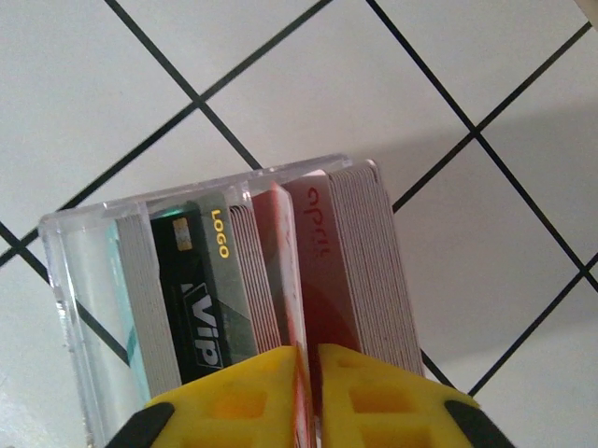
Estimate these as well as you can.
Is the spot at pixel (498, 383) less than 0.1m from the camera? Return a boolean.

False

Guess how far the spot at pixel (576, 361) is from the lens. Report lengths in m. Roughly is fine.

Maybe 0.20m.

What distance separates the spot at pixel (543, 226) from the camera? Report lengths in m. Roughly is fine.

Maybe 0.20m.

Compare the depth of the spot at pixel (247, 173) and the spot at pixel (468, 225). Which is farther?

I'd go with the spot at pixel (468, 225).

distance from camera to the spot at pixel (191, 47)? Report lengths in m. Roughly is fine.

Approximately 0.17m.

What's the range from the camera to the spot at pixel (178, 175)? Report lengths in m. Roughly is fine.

I'd estimate 0.17m.

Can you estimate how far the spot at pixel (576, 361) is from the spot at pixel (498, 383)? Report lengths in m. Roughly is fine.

Roughly 0.05m in a straight line.

